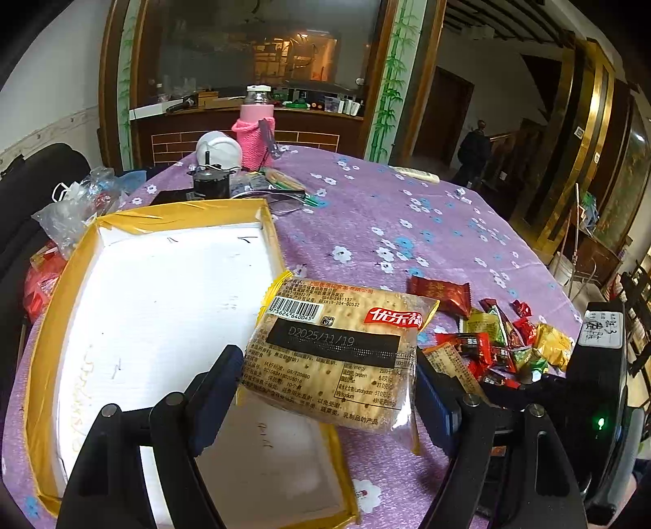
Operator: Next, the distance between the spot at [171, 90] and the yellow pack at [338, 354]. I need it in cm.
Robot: ~157.8 cm
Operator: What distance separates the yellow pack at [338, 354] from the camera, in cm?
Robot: ~10.3 cm
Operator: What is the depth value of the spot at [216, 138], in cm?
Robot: ~38.3 cm
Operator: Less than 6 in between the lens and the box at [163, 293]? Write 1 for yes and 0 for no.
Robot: 0
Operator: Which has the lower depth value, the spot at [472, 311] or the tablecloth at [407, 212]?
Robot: the spot at [472, 311]
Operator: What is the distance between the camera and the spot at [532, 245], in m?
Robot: ~1.567 m
